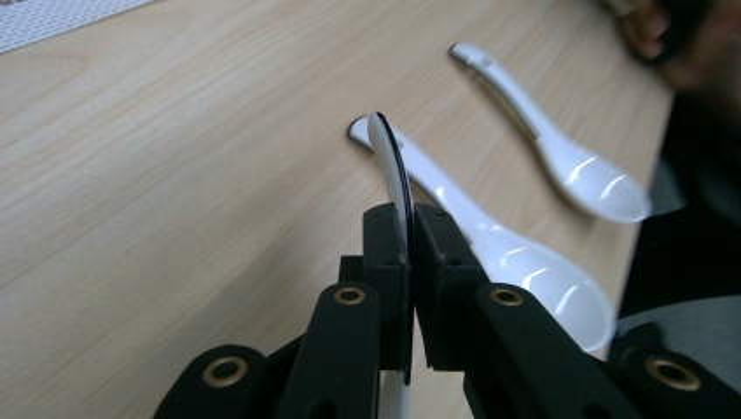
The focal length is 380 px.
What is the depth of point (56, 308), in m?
0.099
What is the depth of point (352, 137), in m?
0.157
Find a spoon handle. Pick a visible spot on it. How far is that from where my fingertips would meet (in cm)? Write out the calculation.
Where the fingertips would meet: at (402, 234), depth ~ 11.4 cm
Spoon handle: at (474, 56), depth ~ 20.7 cm
Ahead = object depth - fingertip depth = 20.7 - 11.4 = 9.3 cm
Right of the fingertips ~ 4.7 cm
Down from the fingertips ~ -9.1 cm
Total distance = sqrt(ahead**2 + right**2 + down**2) = sqrt(9.3**2 + 4.7**2 + (-9.1)**2) = 13.8 cm
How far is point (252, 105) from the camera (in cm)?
14.5
